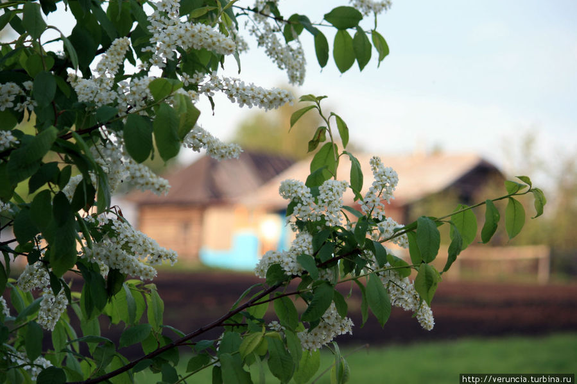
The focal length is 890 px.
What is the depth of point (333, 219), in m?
1.07
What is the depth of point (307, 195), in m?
1.08
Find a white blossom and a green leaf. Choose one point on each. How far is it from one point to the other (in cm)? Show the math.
White blossom: pixel (128, 250), depth ≈ 107.2 cm
Green leaf: pixel (167, 131), depth ≈ 105.1 cm
Offset across the image ≈ 15.0 cm
Depth offset = 107.2 − 105.1 = 2.1 cm
Straight-line distance = √(offset across the image² + depth offset²) = √(15.0² + 2.1²) = 15.1 cm
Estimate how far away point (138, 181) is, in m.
1.06
